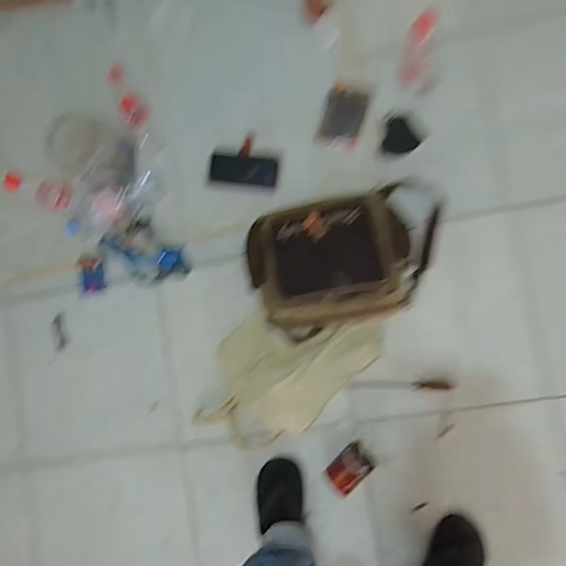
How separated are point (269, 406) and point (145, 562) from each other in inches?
24.62

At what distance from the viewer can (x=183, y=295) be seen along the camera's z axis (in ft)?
3.255

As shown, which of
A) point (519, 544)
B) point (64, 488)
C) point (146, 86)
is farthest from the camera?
point (64, 488)

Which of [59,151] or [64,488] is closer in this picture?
[59,151]

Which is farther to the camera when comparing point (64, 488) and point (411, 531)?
point (64, 488)

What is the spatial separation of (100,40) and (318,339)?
2.805 ft

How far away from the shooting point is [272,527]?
36.08 inches

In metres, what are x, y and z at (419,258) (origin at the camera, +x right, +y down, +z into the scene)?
(0.293, -0.052, 0.886)

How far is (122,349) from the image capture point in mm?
1102

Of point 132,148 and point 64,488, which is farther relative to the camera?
point 64,488

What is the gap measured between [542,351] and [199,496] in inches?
31.54

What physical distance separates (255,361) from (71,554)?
2.393ft

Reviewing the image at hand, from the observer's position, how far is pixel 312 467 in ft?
2.982

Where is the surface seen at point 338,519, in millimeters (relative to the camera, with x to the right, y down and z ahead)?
(121, 504, 914)

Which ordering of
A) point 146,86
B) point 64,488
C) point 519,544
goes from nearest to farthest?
1. point 519,544
2. point 146,86
3. point 64,488

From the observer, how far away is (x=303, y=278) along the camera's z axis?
840 millimetres

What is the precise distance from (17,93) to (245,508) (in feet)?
3.463

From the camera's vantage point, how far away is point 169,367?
40.32 inches

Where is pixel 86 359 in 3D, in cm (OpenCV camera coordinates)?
(-49.0, 19.2, 108.0)

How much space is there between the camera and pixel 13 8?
107.8cm

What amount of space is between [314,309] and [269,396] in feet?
0.707

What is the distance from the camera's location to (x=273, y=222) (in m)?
0.880

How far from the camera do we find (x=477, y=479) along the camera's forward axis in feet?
2.868
